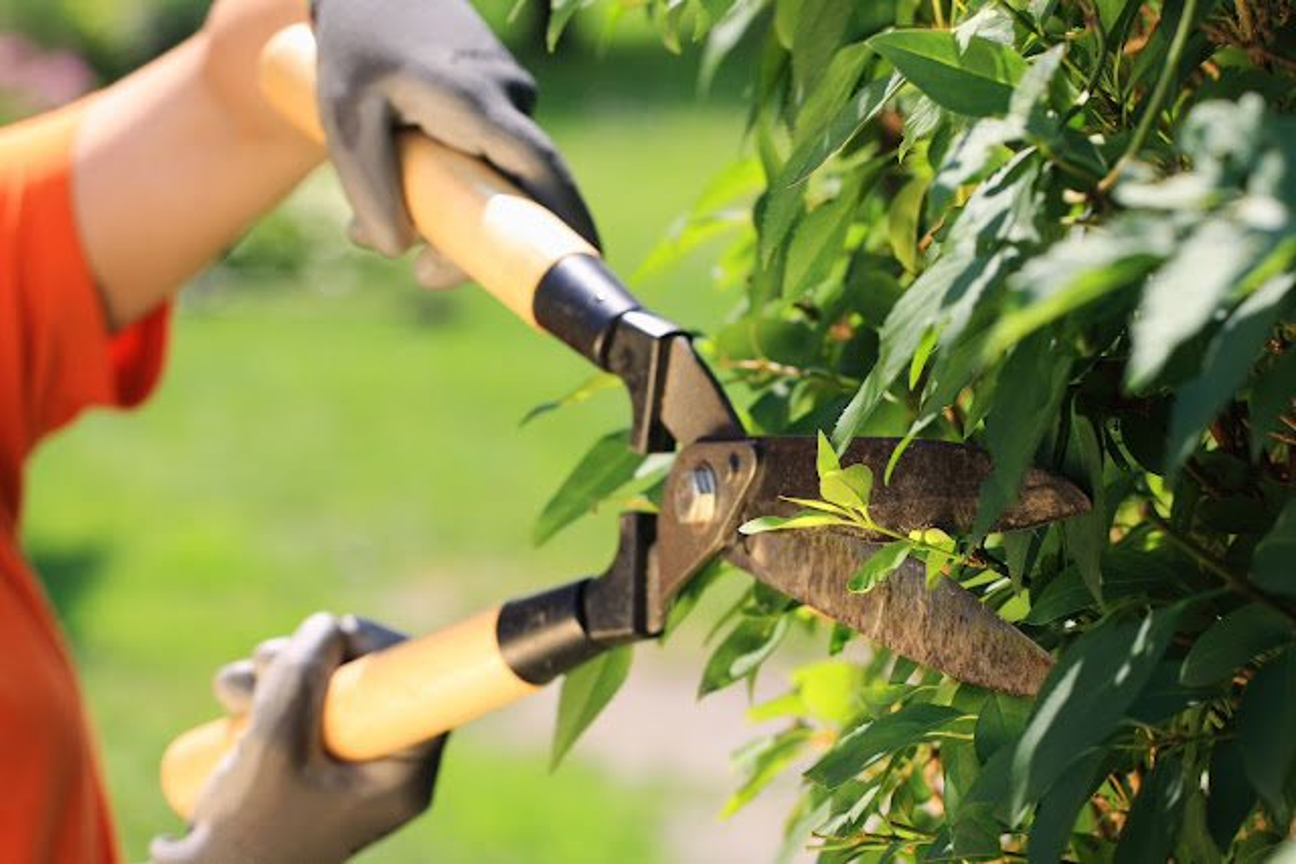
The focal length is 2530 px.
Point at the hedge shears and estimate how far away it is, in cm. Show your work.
Pixel: (689, 496)
Opposite edges: (268, 92), (1045, 658)
Size in the image = √((1045 − 268)² + (658 − 92)²) = 961 px
Actual size ≈ 42.6 cm
Depth = focal length × actual size ÷ size in the image = 2530 × 42.6 ÷ 961 = 112.2 cm
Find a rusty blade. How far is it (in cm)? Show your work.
Pixel: (896, 610)
Opposite edges: (738, 541), (1045, 674)
Size in the image = √((1045 − 738)² + (674 − 541)²) = 335 px
Actual size ≈ 13.3 cm
Depth = focal length × actual size ÷ size in the image = 2530 × 13.3 ÷ 335 = 100.4 cm
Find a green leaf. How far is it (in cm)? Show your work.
Pixel: (1086, 701)
Opposite edges: (1009, 812), (1167, 608)
Size in the image = √((1167 − 1009)² + (812 − 608)²) = 258 px
Actual size ≈ 8.8 cm
Depth = focal length × actual size ÷ size in the image = 2530 × 8.8 ÷ 258 = 86.3 cm
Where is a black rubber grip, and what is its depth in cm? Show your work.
Pixel: (582, 304)
Opposite edges: (559, 262), (606, 367)
Size in the image = √((606 − 559)² + (367 − 262)²) = 115 px
Actual size ≈ 5.1 cm
Depth = focal length × actual size ÷ size in the image = 2530 × 5.1 ÷ 115 = 112.2 cm
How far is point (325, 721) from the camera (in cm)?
130.8
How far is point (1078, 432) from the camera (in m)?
0.93
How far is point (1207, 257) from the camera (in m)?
0.73
